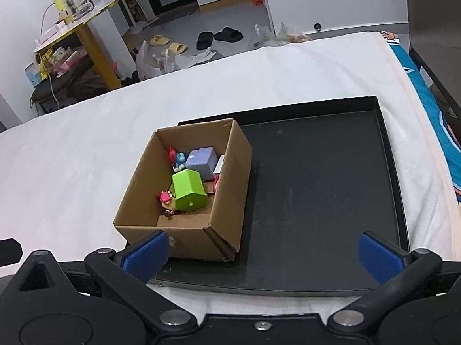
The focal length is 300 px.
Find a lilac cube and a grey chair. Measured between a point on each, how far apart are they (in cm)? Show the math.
Lilac cube: at (202, 158), depth ≈ 46.4 cm
Grey chair: at (456, 32), depth ≈ 67.6 cm
Difference in the image plane ≈ 76.8 cm
Depth difference = 67.6 − 46.4 = 21.2 cm
Straight-line distance = √(difference in the image plane² + depth difference²) = √(76.8² + 21.2²) = 79.7 cm
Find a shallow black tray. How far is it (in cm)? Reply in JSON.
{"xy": [325, 186], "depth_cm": 43.6}
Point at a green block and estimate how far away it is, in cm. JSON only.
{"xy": [187, 189], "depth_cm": 42.3}
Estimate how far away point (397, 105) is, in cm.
50.4
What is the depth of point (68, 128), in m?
0.83
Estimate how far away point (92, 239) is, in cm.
48.0
